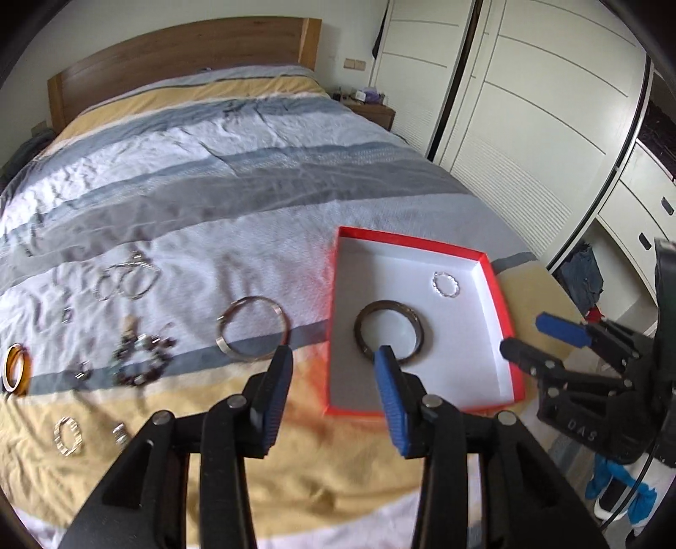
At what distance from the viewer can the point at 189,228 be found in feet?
1.01

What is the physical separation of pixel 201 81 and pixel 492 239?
142.0 centimetres

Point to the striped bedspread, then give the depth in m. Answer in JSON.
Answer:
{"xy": [211, 168], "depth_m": 0.422}

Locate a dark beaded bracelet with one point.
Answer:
(141, 365)

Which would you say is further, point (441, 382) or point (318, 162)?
point (318, 162)

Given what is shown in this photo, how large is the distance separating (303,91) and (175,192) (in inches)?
40.14

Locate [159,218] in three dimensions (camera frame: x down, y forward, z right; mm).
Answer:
(-99, 316, -264)

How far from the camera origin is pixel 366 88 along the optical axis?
1470 mm

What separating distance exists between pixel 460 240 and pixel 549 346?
0.718 feet

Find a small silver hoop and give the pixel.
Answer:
(68, 437)

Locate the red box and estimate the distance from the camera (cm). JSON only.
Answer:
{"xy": [502, 304], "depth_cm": 26.0}

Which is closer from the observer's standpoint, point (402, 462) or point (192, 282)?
point (402, 462)

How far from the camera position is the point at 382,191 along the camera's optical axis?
427 mm

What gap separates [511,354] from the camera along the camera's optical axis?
14.7 cm

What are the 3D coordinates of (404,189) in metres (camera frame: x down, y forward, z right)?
(-0.178, 0.452, 0.131)

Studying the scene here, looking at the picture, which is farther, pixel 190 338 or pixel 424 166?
pixel 424 166

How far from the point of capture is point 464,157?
110.7 cm

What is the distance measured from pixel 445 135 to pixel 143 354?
1.55 m

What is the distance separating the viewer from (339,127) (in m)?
0.67

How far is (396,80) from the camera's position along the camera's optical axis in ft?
4.28

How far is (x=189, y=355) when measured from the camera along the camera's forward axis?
0.21 meters
